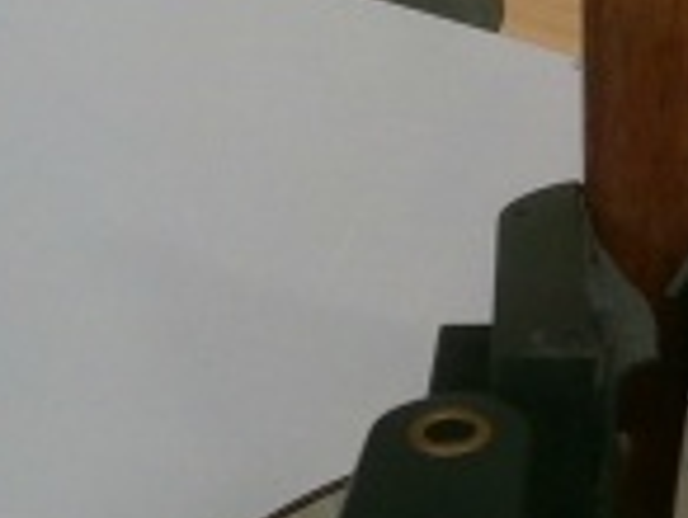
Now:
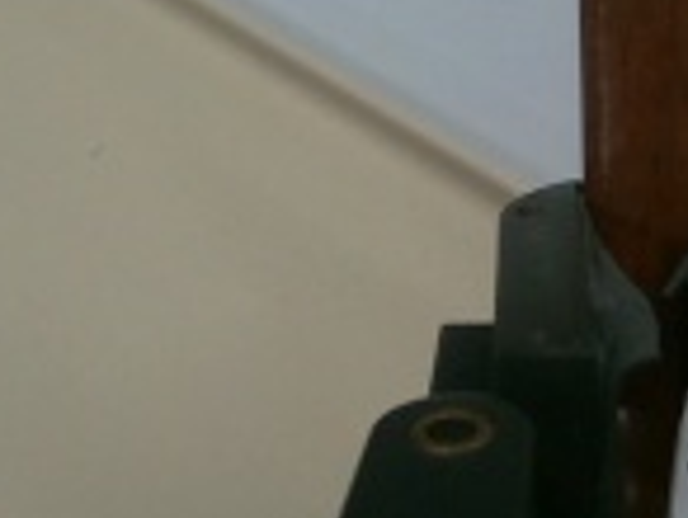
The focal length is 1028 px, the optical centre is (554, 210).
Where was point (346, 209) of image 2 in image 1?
out of view
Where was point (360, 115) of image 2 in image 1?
out of view
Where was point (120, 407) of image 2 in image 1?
out of view
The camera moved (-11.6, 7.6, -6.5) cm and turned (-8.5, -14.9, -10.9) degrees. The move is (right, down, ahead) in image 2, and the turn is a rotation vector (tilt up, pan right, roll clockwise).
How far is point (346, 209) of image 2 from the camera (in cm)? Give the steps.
Match in image 1: out of view, so can't triangulate
Depth by eye ≈ 26.9 cm
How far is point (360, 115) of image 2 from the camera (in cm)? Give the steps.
Match in image 1: out of view, so can't triangulate
Depth by eye ≈ 27.4 cm
